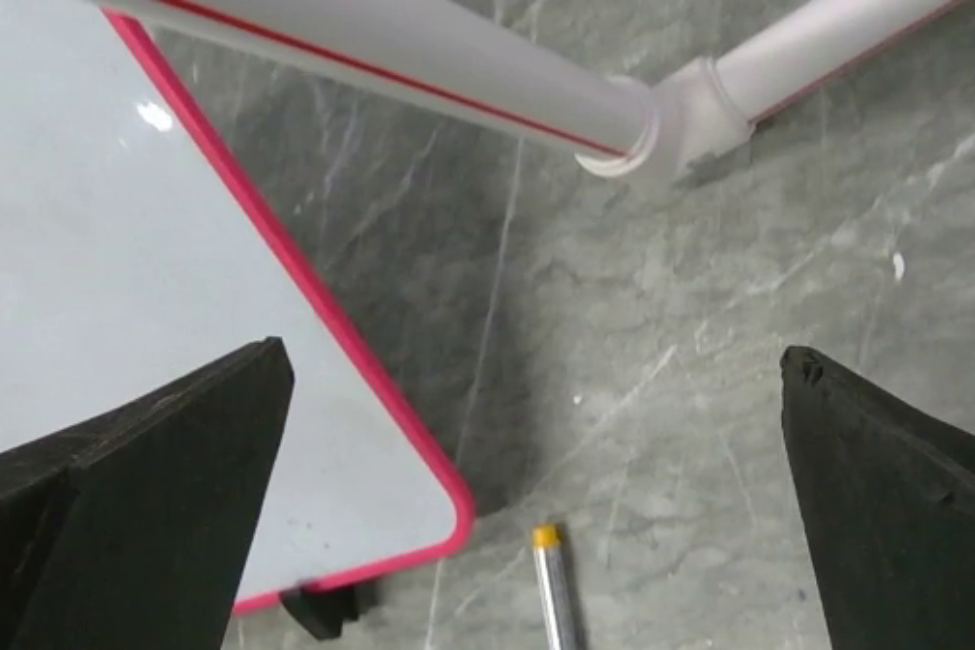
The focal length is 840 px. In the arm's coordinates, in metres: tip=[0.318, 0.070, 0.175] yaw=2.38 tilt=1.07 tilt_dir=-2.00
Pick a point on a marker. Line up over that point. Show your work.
Marker: pixel (548, 544)
Going straight down, the gripper lands at: (795, 352)
Offset right in the picture: about -0.096 m
Offset up in the picture: about -0.075 m
Picture right, in the arm's axes = (cos(yaw), sin(yaw)) = (cos(2.38), sin(2.38)) = (-0.724, 0.690)
Picture up, in the arm's axes = (-sin(yaw), cos(yaw)) = (-0.690, -0.724)
Move = offset right * picture right + offset up * picture up = -0.096 * (-0.724, 0.690) + (-0.075) * (-0.690, -0.724) = (0.121, -0.012) m
Goal = tip + move = (0.318, 0.070) + (0.121, -0.012) = (0.439, 0.058) m
Distance to move = sqrt(0.121^2 + (-0.012)^2) = 0.122 m
Lined up to begin with (within 0.02 m)? 0.122 >= 0.02, so no
